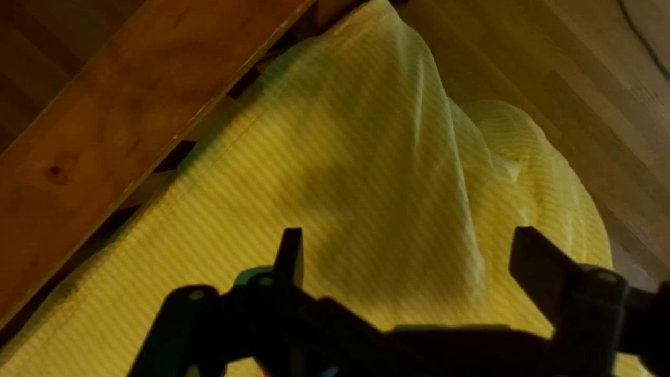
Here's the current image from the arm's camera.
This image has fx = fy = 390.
Input: checking depth order, the striped yellow cloth cover @ column 366, row 179 or point column 276, row 37 nearer the camera?
Output: point column 276, row 37
Input: Report the depth value at point column 305, row 233.
Output: 334 mm
Input: Estimate the distance between the camera and point column 412, row 104.
Output: 335 mm
